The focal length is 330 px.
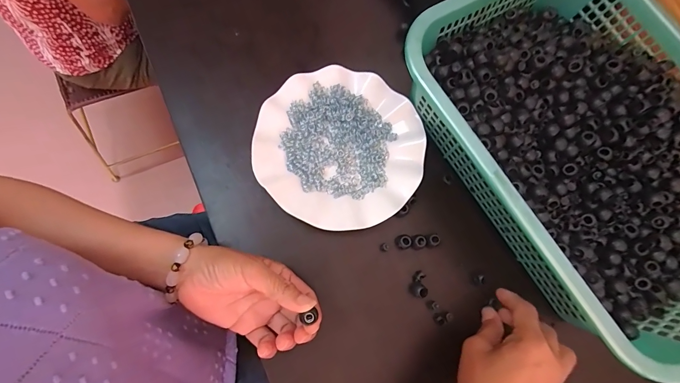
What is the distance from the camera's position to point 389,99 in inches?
15.17

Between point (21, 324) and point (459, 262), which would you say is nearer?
point (21, 324)

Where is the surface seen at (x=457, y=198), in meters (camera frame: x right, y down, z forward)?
(0.136, 0.008, 0.377)

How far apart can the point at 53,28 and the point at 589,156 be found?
863 mm

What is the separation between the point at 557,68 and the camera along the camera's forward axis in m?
0.330

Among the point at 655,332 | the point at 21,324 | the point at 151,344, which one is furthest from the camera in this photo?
the point at 655,332

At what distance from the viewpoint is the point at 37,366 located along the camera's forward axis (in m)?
0.170

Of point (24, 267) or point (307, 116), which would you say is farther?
point (307, 116)

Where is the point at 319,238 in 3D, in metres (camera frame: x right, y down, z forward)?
(-0.024, 0.053, 0.371)

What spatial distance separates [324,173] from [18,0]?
2.058 feet

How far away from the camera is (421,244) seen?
0.357 m

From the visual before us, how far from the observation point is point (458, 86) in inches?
12.73

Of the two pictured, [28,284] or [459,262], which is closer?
[28,284]

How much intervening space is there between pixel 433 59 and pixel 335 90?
111 millimetres

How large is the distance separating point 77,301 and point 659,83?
508mm

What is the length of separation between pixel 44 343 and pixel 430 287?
31.7cm

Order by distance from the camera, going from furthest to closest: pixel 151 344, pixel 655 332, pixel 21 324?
pixel 655 332 → pixel 151 344 → pixel 21 324

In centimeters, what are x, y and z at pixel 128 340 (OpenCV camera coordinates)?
(-14.2, 10.0, 21.9)

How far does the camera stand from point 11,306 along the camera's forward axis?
170mm

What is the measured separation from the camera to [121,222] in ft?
1.014

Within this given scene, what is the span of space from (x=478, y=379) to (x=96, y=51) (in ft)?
2.753

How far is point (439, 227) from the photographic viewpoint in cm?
37.2

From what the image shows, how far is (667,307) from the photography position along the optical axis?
32.1 cm
